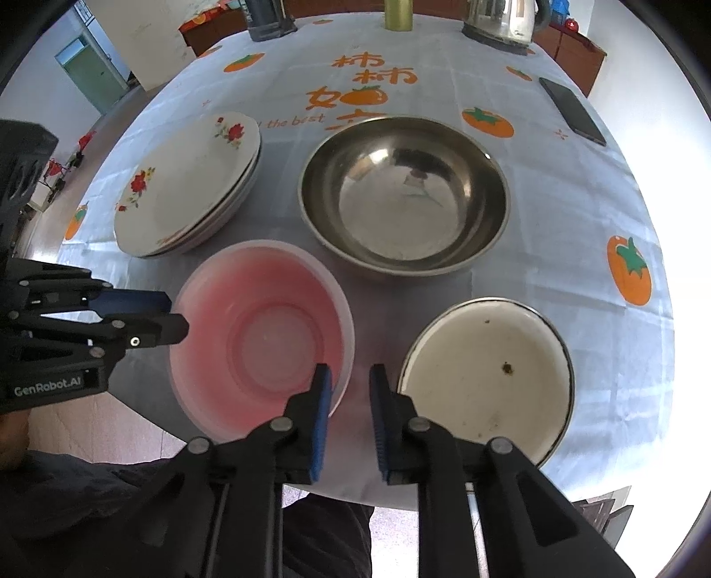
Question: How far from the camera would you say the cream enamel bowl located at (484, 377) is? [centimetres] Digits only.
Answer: 16.4

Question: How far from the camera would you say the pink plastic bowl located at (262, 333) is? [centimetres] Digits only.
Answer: 19.2

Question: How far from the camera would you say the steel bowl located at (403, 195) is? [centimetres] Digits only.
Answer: 18.7

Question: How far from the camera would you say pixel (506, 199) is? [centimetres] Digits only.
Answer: 13.1

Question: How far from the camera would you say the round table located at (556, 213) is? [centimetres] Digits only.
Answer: 18.9

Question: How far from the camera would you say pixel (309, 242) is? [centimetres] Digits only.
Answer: 20.6

